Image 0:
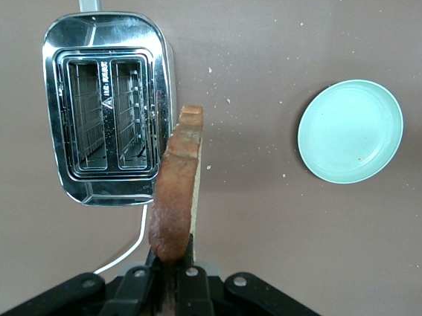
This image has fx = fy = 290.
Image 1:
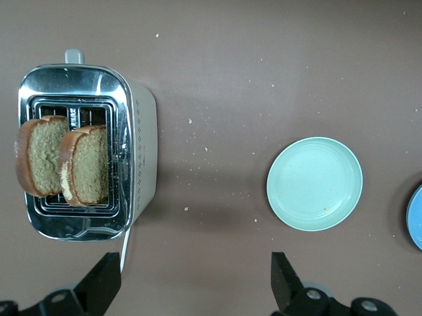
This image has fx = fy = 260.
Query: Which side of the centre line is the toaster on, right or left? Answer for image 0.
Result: left
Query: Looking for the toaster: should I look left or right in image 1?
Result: left
